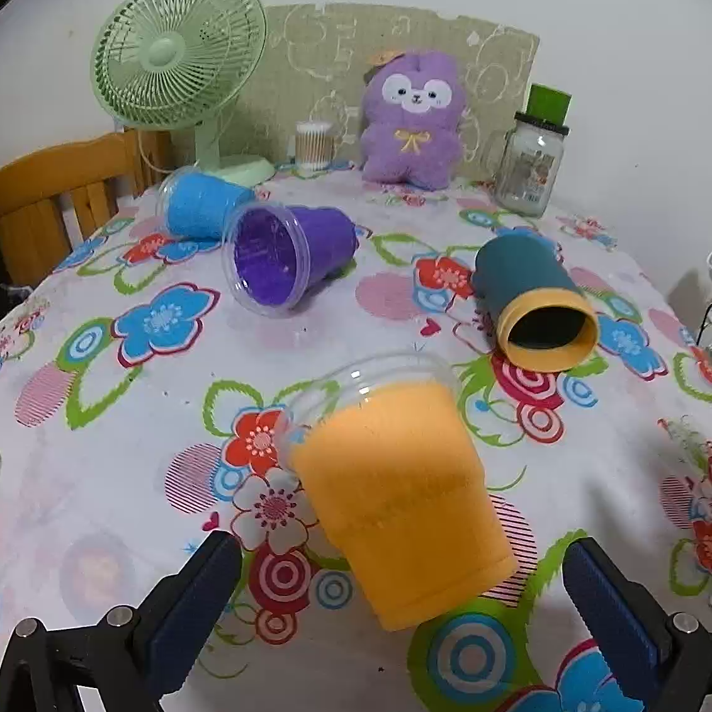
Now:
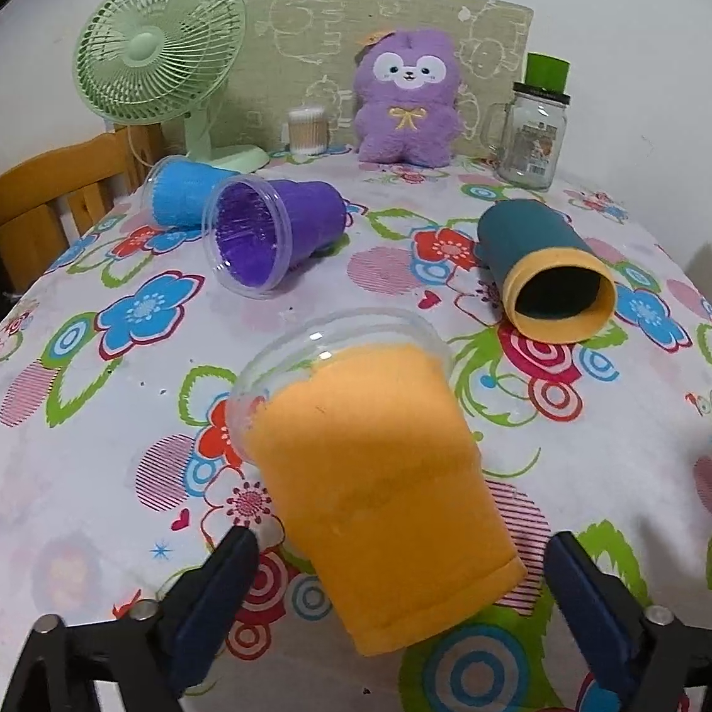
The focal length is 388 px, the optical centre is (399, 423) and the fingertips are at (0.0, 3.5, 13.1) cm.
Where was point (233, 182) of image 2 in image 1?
[254, 206]
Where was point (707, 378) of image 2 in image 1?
[680, 404]
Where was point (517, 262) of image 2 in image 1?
[513, 300]
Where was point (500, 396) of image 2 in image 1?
[492, 419]
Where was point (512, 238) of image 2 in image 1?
[508, 274]
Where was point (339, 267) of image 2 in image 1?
[348, 291]
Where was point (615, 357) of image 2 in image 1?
[595, 385]
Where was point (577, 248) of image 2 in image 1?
[566, 288]
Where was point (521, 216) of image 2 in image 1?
[517, 253]
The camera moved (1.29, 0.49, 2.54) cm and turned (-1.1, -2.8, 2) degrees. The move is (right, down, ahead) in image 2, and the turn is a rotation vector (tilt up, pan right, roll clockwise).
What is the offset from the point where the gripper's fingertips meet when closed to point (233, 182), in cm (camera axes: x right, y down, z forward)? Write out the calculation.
Same point in image 1: (254, 206)
Lens distortion: too large to triangulate
Depth ~ 18.3 cm
Right of the camera ~ -9.9 cm
Down from the camera ~ -14.4 cm
Offset = (right, down, depth) - fingertips = (-9.9, -14.4, 18.3) - (0.0, 3.5, 13.1) = (-9.9, -17.9, 5.2) cm
Would closing now pinch that exact spot? no
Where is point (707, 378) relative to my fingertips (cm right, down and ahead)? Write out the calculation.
Same point in image 1: (680, 404)
Lens distortion: too large to triangulate
Depth ~ 21.4 cm
Right of the camera ~ 22.3 cm
Down from the camera ~ -3.3 cm
Offset = (right, down, depth) - fingertips = (22.3, -3.3, 21.4) - (0.0, 3.5, 13.1) = (22.3, -6.8, 8.3) cm
Would closing now pinch that exact spot? no
